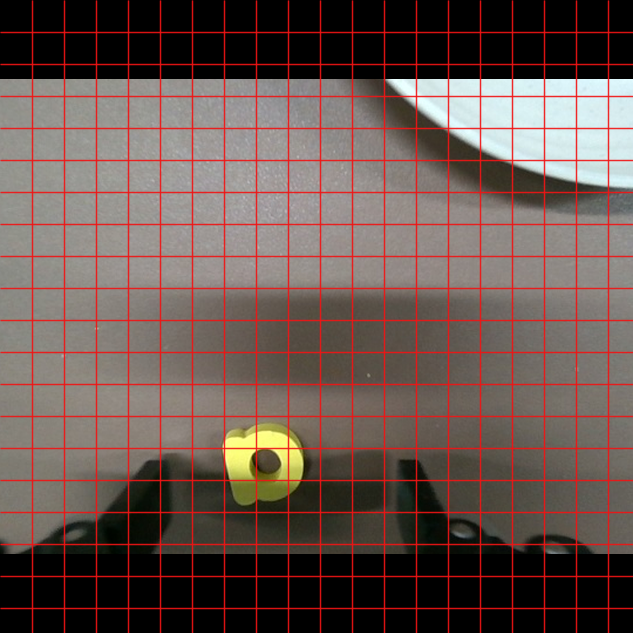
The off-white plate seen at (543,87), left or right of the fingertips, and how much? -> 81 millimetres right
